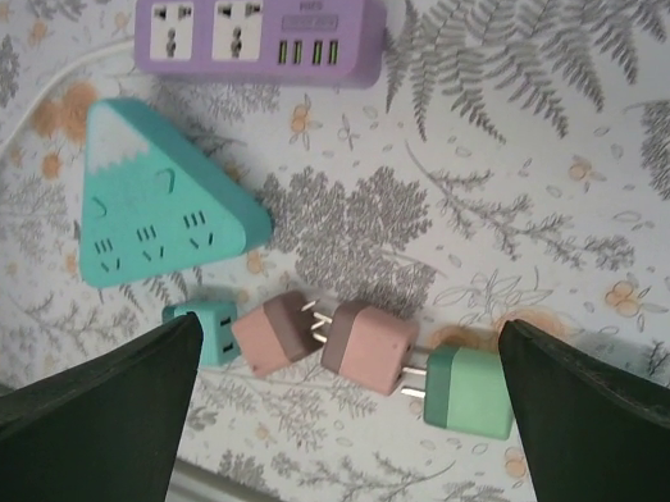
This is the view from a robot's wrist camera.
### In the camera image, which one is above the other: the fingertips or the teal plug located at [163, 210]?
The teal plug located at [163, 210].

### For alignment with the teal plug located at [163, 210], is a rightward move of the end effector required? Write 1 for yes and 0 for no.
0

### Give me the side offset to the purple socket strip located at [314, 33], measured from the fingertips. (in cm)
Left by 2.1 cm.

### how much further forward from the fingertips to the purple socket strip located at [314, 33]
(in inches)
7.3 in.

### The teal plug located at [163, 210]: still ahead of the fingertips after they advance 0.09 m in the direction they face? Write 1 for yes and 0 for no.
1

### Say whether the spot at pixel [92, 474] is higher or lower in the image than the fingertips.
Lower.

